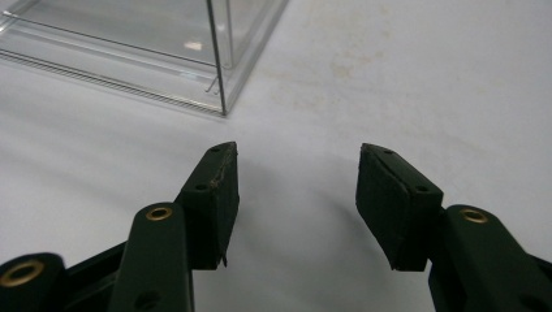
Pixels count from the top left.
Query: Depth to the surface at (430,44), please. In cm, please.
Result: 20.7 cm
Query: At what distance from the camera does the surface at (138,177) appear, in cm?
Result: 14.0 cm
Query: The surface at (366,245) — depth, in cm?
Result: 12.1 cm
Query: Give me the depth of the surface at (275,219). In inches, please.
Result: 5.2 in
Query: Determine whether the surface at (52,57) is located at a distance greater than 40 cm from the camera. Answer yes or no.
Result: no
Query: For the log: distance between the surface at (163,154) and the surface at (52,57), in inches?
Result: 4.4 in
